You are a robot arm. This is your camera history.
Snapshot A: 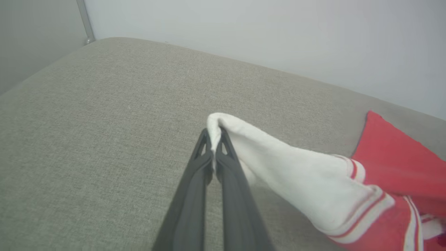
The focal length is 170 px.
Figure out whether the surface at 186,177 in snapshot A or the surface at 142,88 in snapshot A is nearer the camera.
surface at 186,177 in snapshot A

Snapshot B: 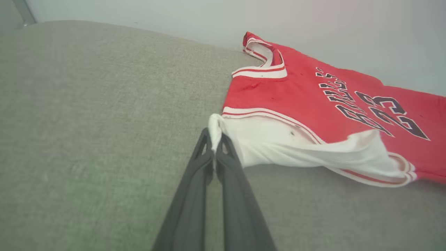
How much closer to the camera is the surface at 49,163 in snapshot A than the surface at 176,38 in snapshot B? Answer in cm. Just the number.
12.3

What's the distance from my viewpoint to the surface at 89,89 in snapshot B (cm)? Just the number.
17.1

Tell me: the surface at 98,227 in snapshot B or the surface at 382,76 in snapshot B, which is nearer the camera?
surface at 98,227 in snapshot B

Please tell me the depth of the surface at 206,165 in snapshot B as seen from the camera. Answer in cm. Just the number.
7.3

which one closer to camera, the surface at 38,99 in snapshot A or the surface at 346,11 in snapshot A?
surface at 38,99 in snapshot A

